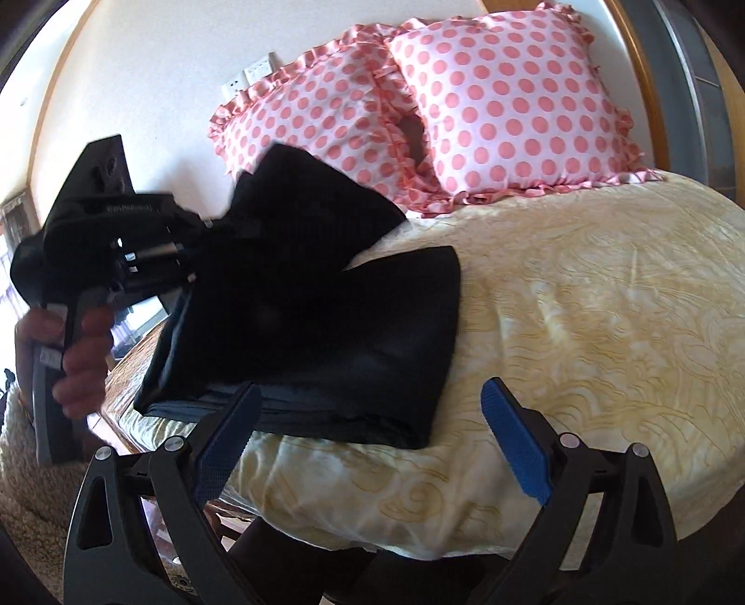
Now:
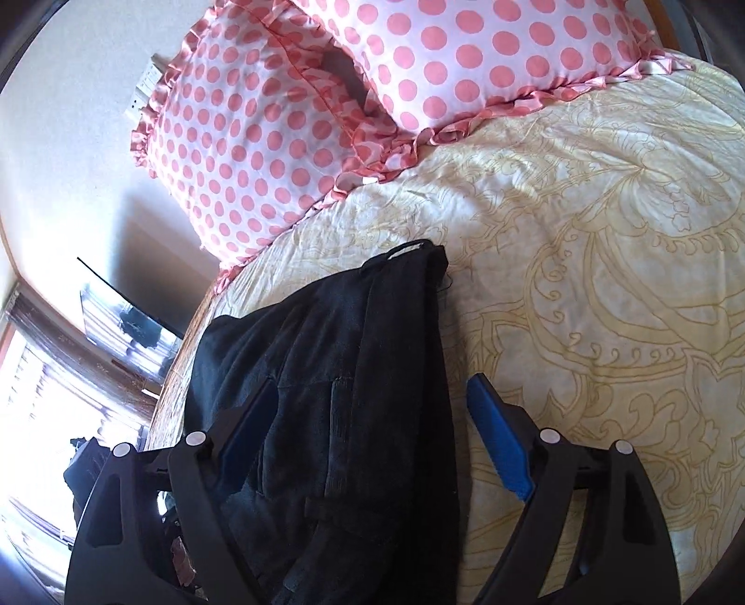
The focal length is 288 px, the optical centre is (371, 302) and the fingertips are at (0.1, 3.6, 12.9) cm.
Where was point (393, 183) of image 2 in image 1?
[432, 219]
